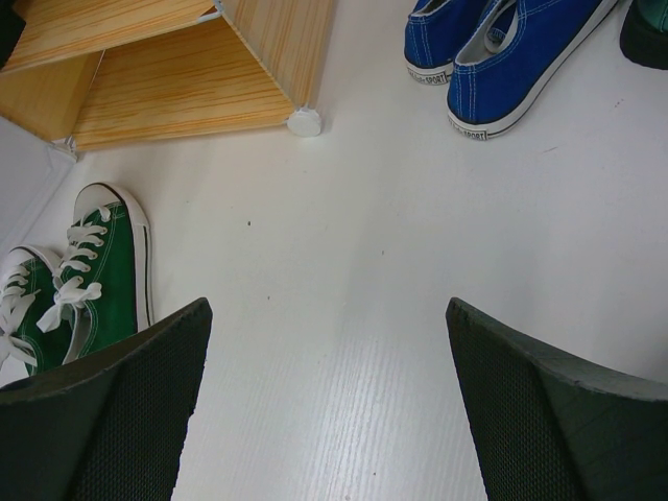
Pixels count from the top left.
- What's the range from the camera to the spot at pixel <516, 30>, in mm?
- around 322mm
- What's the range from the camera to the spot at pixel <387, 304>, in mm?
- around 349mm
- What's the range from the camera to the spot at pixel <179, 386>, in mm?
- around 117mm
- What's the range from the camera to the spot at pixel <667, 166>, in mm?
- around 301mm
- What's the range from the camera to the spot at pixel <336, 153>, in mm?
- around 423mm
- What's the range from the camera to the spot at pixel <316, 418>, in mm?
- around 341mm
